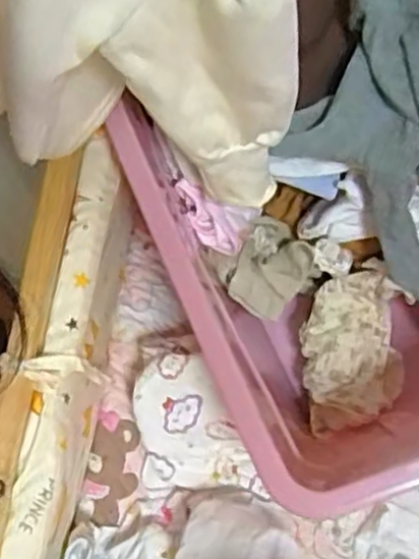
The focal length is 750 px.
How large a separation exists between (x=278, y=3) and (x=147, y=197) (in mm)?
211

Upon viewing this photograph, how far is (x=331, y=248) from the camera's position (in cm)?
67.0

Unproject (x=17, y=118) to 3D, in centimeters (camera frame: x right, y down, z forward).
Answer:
(-11.3, -9.4, 44.5)

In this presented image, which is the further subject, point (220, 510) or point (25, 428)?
point (220, 510)

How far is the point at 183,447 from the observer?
69.7cm

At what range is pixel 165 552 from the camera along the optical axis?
0.66 metres

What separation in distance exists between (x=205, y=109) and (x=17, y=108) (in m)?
0.12

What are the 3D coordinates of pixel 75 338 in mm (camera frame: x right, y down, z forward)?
(-103, 46, 587)

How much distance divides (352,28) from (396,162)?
10.9cm

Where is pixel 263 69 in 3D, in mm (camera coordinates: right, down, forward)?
(31, -121, 433)

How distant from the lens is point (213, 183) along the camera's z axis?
57.3 centimetres

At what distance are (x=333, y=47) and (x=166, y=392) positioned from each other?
0.32 metres

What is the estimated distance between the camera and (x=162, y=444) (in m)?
0.69

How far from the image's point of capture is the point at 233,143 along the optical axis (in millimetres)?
521

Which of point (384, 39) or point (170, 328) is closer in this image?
point (384, 39)

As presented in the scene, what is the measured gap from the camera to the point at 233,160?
545mm

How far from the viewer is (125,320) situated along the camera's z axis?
75.7cm

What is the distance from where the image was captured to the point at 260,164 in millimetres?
551

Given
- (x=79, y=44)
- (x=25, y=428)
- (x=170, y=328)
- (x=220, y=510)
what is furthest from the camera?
(x=170, y=328)

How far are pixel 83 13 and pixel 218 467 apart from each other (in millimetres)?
468

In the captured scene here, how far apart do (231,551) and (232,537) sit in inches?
0.45

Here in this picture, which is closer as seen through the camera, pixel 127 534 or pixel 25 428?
pixel 25 428

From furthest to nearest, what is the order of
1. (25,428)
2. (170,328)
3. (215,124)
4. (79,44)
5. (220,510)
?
(170,328), (220,510), (25,428), (215,124), (79,44)
